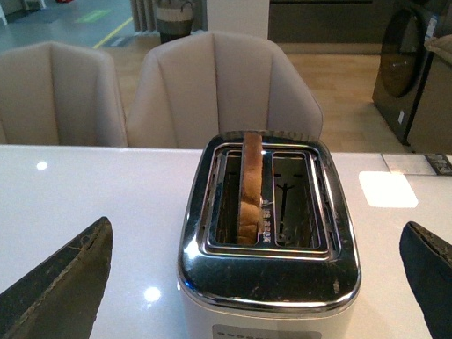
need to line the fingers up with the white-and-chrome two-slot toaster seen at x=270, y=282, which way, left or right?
Right.
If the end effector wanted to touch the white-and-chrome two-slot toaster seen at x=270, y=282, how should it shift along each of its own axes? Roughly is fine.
Right 1in / down 6in / forward 4in.
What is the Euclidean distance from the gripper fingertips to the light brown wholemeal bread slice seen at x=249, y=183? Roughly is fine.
8in.
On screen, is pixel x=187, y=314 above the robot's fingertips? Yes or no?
No.
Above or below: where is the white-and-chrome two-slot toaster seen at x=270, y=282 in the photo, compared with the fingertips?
Below.
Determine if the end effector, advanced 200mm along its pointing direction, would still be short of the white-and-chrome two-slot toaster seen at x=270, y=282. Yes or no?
No.
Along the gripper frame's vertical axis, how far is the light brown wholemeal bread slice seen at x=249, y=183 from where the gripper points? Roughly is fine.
Down 4in.
